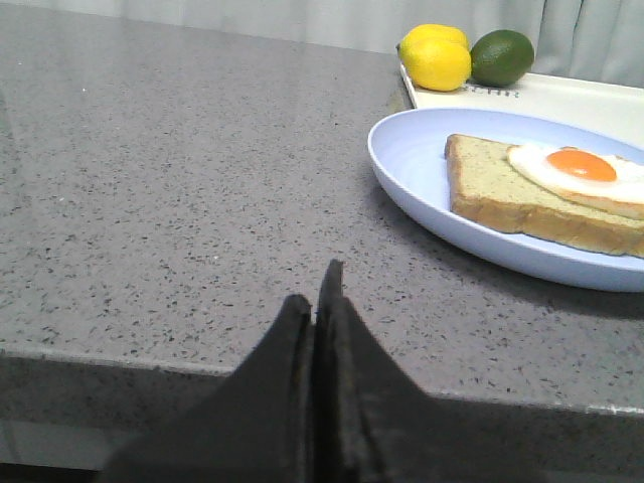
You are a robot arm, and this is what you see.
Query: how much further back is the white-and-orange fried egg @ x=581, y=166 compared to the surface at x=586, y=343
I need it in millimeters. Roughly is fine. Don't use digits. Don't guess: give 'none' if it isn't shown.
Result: Eighty-seven millimetres
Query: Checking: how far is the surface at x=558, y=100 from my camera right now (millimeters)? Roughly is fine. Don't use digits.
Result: Five hundred ninety-eight millimetres
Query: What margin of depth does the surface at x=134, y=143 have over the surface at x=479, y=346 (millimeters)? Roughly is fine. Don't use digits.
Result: One hundred forty millimetres
